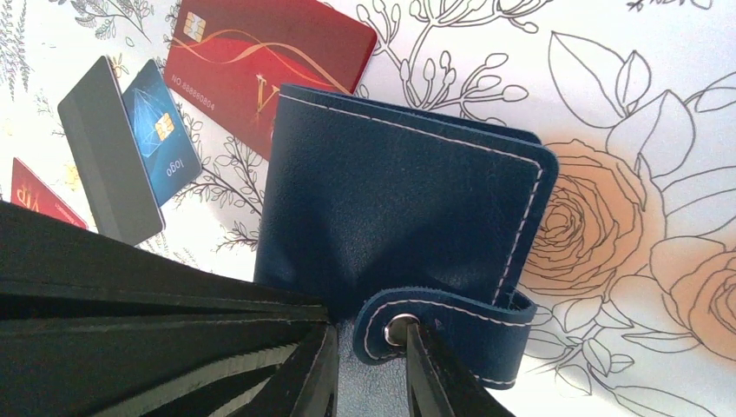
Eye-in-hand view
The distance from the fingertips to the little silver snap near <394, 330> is 7mm.
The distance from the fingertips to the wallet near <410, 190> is 40mm.
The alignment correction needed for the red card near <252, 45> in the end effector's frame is 45mm to the left and 68mm up.
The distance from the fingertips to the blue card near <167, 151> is 124mm.
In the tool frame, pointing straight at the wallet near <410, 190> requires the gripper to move up.
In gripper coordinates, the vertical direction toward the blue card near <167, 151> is up.
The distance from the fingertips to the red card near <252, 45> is 106mm.
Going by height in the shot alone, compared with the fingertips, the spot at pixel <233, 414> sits lower.
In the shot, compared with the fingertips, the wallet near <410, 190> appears higher.
